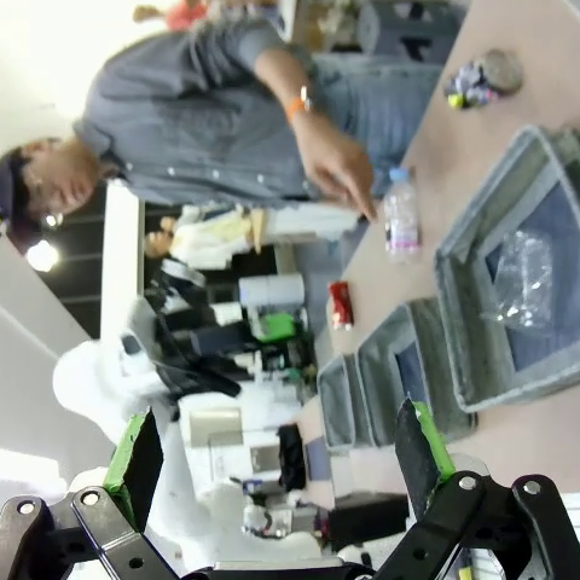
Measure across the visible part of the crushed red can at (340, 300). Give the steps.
Real span ≈ 13.2 cm
Endpoints: (339, 280), (343, 328)
Apparent span = sqrt((343 - 339)^2 + (328 - 280)^2) = 48 px
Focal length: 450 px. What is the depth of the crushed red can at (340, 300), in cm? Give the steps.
Distance from the camera = focal length * real span / apparent span = 450 * 13.2 / 48 = 123.8 cm
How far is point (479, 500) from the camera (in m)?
0.09
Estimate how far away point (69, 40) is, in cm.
363.2
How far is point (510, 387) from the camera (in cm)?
47.7
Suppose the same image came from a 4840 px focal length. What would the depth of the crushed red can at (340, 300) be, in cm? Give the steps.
Distance from the camera = focal length * real span / apparent span = 4840 * 13.2 / 48 = 1331.0 cm
